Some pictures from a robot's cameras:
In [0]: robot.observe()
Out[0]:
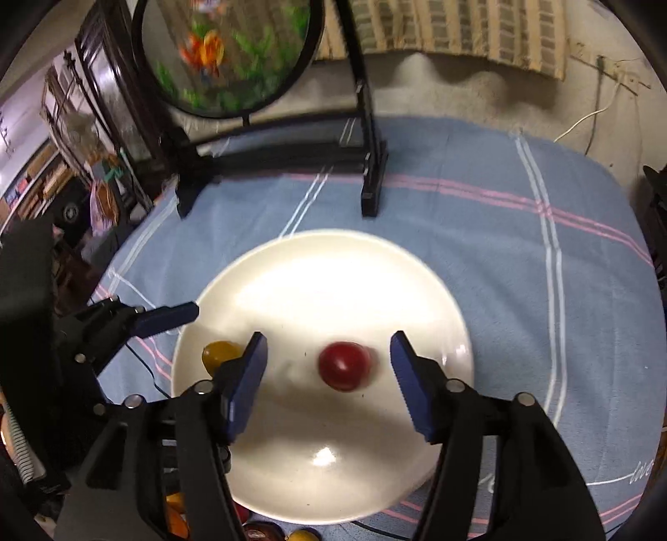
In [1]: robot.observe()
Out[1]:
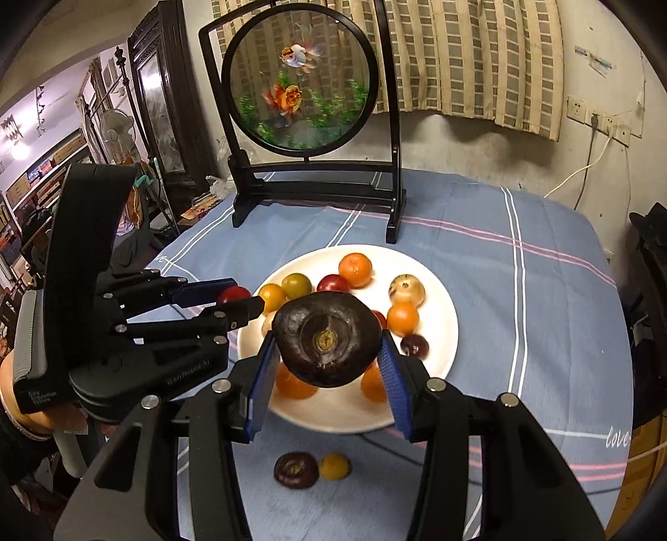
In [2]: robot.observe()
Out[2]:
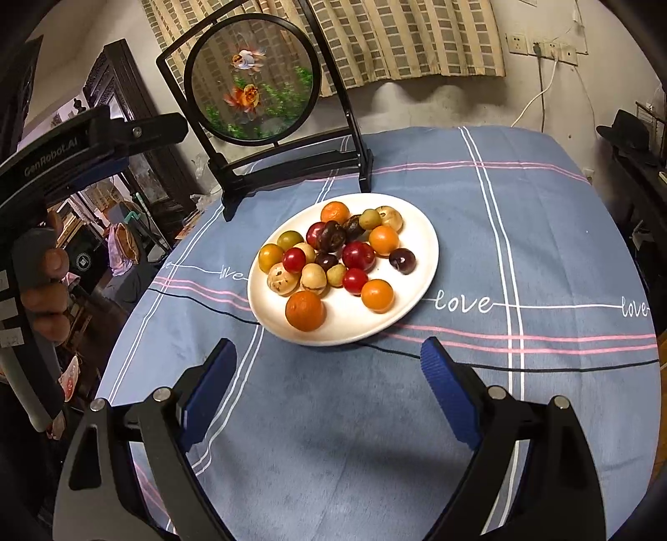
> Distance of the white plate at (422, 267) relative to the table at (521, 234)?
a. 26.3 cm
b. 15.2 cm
b.
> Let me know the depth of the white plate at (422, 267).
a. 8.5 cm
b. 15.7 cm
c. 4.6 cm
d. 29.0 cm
d.
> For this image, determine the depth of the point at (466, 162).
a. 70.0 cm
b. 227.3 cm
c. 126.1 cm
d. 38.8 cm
d.
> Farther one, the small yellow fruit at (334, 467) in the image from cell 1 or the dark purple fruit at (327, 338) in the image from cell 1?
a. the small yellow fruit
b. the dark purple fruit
a.
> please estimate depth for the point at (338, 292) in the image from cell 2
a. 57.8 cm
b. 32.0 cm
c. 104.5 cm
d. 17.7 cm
b.
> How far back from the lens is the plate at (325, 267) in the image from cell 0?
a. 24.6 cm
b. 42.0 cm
a.
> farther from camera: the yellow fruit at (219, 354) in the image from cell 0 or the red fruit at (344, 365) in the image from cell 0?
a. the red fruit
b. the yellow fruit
b.
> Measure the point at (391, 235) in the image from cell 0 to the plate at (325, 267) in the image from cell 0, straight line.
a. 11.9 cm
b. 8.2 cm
b.
